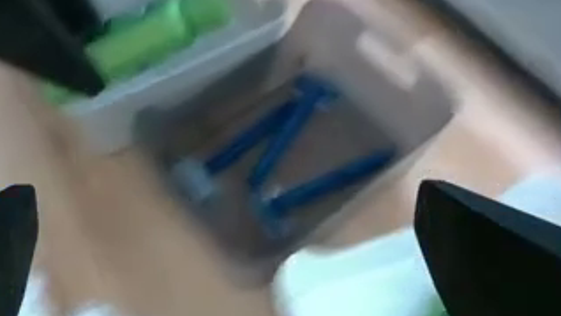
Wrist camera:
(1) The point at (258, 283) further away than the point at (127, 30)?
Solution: yes
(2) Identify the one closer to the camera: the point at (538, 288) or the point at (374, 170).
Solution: Should be the point at (538, 288).
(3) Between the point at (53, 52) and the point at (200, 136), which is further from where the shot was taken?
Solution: The point at (200, 136), it's more distant.
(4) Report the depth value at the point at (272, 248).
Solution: The camera is 43.4 cm from the point at (272, 248).
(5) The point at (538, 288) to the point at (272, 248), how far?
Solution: Close to 34.9 cm.
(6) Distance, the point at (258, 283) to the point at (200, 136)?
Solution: Just about 12.7 cm.
